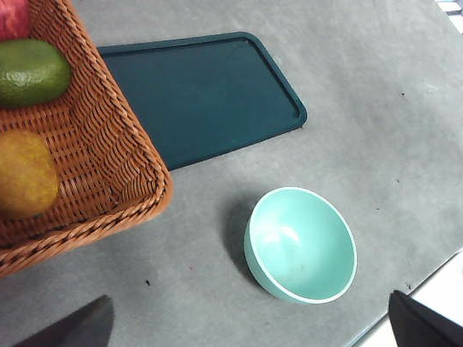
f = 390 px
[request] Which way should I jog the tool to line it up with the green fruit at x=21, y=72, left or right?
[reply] left
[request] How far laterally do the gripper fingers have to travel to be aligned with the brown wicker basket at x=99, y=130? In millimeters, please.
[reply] 142 mm left
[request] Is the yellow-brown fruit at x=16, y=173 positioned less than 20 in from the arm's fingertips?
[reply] yes
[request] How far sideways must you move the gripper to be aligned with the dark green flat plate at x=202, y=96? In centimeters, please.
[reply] 6.2 cm left
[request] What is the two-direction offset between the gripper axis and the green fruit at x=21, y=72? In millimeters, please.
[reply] 193 mm left, then 62 mm up
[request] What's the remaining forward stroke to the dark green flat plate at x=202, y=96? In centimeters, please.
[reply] 39.2 cm
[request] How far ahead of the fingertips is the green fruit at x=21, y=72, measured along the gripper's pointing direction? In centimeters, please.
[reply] 24.2 cm
